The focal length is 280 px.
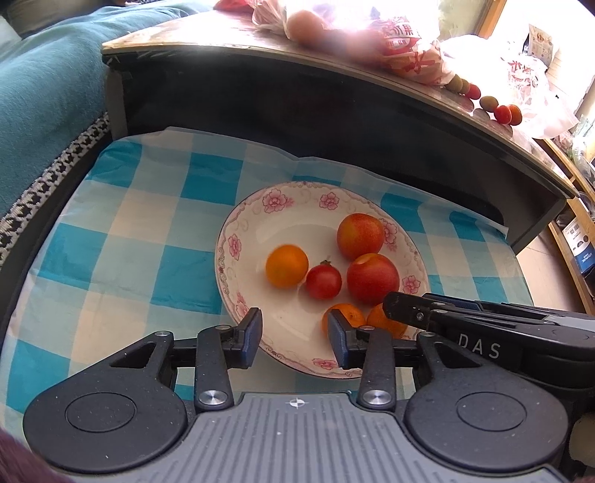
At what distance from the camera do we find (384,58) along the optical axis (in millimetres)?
194

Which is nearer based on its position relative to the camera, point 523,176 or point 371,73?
point 371,73

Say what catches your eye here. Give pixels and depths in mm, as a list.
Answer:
- cherry tomato [323,281]: 213 mm
- flowered plate [227,238]: 209 mm

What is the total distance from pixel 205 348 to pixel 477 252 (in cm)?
36.2

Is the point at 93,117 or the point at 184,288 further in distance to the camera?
the point at 93,117

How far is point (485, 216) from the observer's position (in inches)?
13.57

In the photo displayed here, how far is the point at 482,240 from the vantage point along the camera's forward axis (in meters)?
0.335

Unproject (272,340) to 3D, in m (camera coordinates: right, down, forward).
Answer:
(-0.017, 0.061, 0.182)

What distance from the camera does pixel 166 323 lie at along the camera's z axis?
0.187 meters

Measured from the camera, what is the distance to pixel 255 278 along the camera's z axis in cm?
22.0

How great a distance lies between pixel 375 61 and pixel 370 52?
0.012 metres

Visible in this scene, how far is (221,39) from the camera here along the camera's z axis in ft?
0.596

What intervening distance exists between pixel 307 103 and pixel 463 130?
165 mm

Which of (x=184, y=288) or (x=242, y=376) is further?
(x=184, y=288)

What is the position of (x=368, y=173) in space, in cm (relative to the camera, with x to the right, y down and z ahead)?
(8.0, -8.8, 29.5)

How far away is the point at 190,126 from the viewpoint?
25.0cm

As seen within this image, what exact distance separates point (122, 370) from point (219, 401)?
1.24 inches

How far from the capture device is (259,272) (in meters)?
0.226
